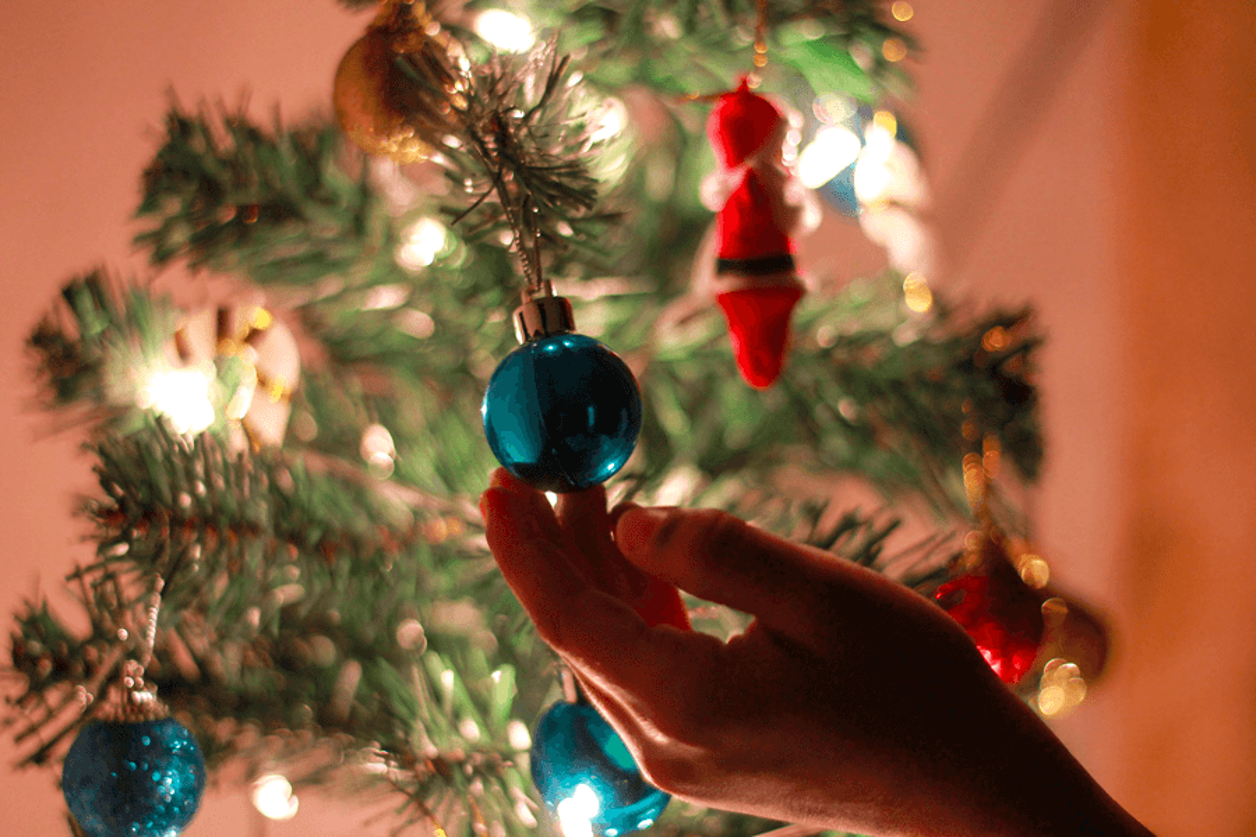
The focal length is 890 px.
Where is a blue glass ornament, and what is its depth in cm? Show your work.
Location: (563, 412)
Edge pixels: (526, 342), (597, 483)
Size in the image = √((597 - 526)² + (483 - 342)²) = 158 px
True size ≈ 3.8 cm
Distance = focal length · true size / size in the image = 890 · 3.8 / 158 = 21.4 cm
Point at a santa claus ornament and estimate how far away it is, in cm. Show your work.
Location: (752, 230)
Edge pixels: (744, 80), (764, 387)
Size in the image = √((764 - 744)² + (387 - 80)²) = 308 px
True size ≈ 10.2 cm
Distance = focal length · true size / size in the image = 890 · 10.2 / 308 = 29.5 cm
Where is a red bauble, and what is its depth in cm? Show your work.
Location: (998, 617)
Edge pixels: (972, 574), (1029, 670)
Size in the image = √((1029 - 972)² + (670 - 574)²) = 112 px
True size ≈ 3.8 cm
Distance = focal length · true size / size in the image = 890 · 3.8 / 112 = 30.2 cm
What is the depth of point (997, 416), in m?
0.359
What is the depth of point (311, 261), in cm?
36.5
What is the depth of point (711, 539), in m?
0.198
